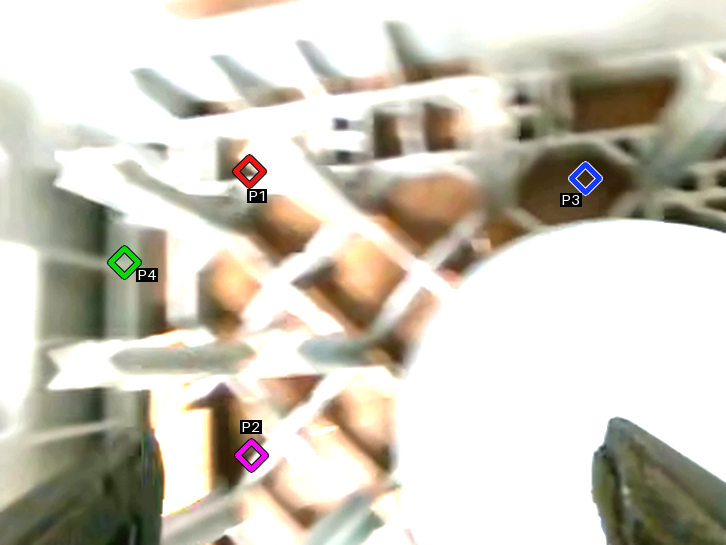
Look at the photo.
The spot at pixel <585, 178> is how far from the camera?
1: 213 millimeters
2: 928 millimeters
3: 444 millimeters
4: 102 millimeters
1: 213 millimeters
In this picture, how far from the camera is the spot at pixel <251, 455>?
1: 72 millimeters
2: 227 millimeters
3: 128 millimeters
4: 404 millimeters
2: 227 millimeters
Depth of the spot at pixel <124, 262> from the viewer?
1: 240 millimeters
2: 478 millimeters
1: 240 millimeters
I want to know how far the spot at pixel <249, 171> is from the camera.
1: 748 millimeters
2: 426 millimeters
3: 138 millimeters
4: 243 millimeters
4: 243 millimeters
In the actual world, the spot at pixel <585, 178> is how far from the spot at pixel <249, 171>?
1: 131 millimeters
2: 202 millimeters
1: 131 millimeters
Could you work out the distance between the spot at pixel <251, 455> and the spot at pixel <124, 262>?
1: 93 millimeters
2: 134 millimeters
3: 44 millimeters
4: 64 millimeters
1: 93 millimeters
